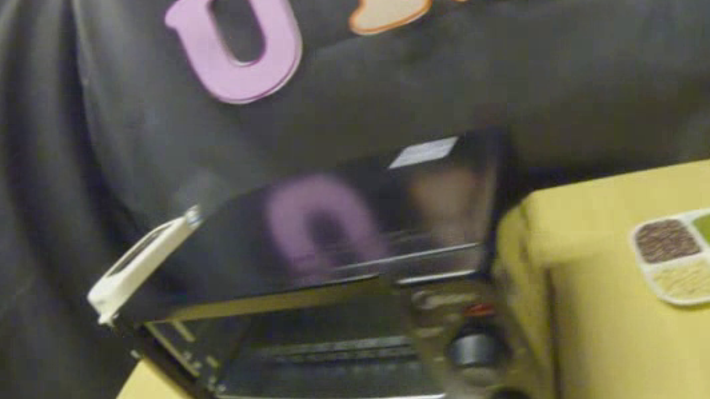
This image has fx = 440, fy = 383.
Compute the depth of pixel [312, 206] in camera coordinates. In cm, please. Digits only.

35.4

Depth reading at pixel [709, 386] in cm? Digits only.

21.5

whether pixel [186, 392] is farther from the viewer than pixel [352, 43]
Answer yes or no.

No.

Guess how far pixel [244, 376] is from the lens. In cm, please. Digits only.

40.7

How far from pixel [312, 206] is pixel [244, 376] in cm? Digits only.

21.5

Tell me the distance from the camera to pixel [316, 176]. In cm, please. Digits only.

42.9

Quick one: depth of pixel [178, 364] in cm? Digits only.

35.2

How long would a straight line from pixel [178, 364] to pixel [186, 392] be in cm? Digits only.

3.6

